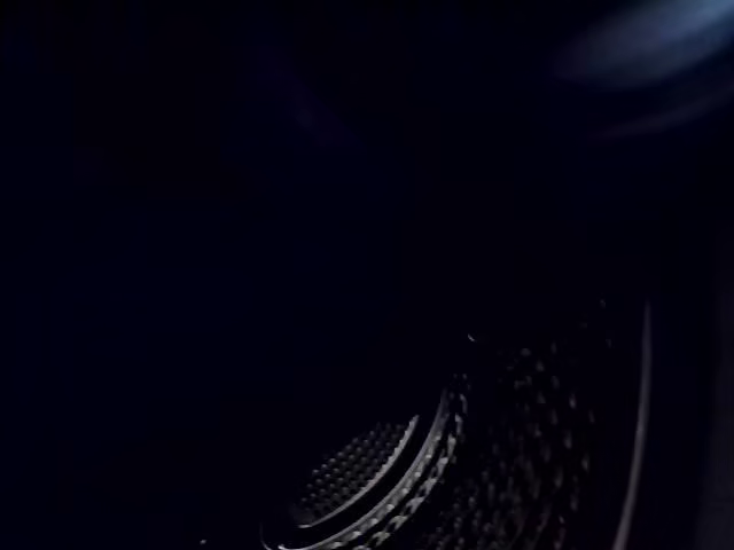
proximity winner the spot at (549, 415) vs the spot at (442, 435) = The spot at (549, 415)
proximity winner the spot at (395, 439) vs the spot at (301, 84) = The spot at (301, 84)
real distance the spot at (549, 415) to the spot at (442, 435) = 31 mm
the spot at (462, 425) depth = 80 mm
